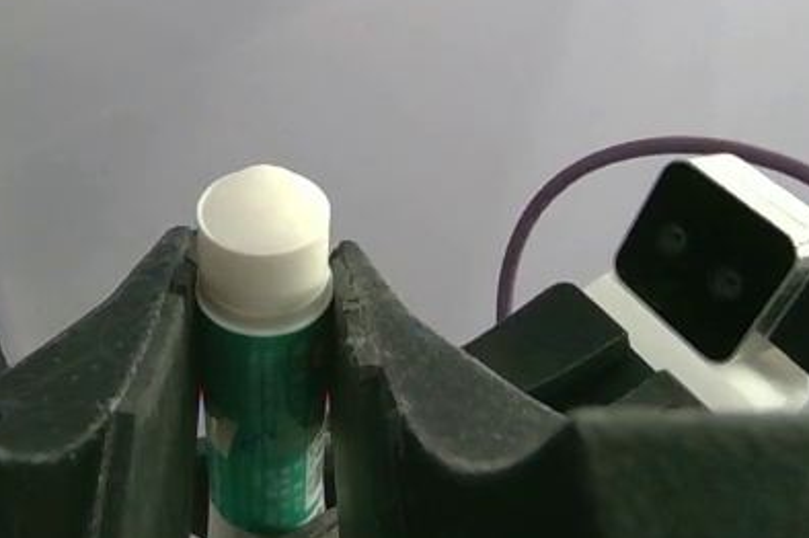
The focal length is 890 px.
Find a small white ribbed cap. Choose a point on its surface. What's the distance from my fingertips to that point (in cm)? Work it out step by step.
Where the fingertips would meet: at (263, 252), depth ≈ 14.9 cm
Small white ribbed cap: at (265, 204), depth ≈ 11.4 cm
Forward = object depth - fingertip depth = 11.4 - 14.9 = -3.5 cm
Right of the fingertips ≈ 0.1 cm
Down from the fingertips ≈ -1.0 cm
Straight-line distance = sqrt(forward^2 + right^2 + down^2) = sqrt((-3.5)^2 + 0.1^2 + (-1.0)^2) = 3.6 cm
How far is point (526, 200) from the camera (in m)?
0.77
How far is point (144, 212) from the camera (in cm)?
87.9
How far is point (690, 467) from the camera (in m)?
0.03
